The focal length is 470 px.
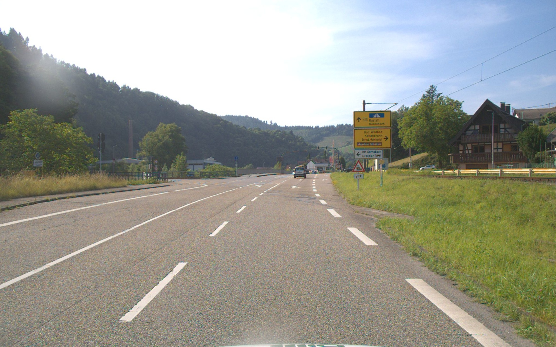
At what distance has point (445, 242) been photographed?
817cm

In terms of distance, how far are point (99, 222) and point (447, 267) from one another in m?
8.61

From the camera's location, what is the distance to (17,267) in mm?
6643

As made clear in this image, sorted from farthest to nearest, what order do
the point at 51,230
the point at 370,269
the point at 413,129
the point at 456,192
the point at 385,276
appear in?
the point at 413,129, the point at 456,192, the point at 51,230, the point at 370,269, the point at 385,276

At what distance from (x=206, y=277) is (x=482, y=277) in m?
3.63

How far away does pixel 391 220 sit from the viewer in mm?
12302

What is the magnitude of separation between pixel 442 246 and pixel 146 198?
581 inches

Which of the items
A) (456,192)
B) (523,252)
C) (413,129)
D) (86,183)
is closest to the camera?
(523,252)

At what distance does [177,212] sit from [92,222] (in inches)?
129

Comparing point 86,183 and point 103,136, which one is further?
point 103,136

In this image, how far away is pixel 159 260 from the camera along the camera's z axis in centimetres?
732

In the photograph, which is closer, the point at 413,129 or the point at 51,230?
the point at 51,230

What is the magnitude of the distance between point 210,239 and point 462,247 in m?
4.78

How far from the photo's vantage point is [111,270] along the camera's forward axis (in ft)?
21.8

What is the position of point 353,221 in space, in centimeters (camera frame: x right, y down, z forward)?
(198, 136, 1305)

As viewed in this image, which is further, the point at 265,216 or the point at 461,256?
the point at 265,216

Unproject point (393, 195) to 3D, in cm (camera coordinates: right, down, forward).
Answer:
(498, 106, 2088)

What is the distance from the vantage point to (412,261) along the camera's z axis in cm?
755

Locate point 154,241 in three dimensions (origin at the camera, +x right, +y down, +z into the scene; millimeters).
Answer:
(-2504, 1308, 9116)

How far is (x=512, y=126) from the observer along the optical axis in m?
62.3

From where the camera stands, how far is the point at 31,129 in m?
40.1

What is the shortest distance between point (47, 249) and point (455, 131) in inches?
2945

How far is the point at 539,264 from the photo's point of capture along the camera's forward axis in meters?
6.55
